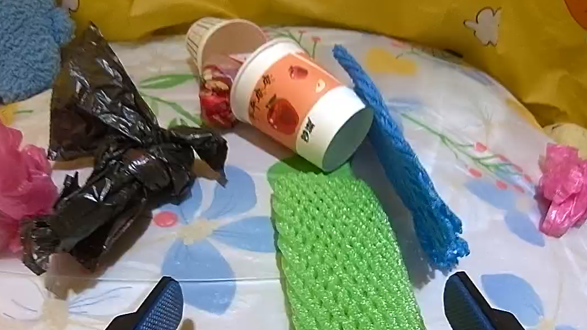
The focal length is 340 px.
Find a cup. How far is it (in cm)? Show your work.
Location: (282, 91)
Opposite edges: (279, 141), (322, 68)
Size in the image = √((322 - 279)² + (141 - 68)²) = 85 px
Real size ≈ 5.6 cm
Distance from the camera = focal length × real size / size in the image = 340 × 5.6 / 85 = 22.4 cm
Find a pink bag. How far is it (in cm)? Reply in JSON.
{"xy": [571, 181], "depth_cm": 20.6}
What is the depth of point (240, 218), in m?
0.189
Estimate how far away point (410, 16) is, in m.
0.377
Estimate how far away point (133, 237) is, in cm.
16.6
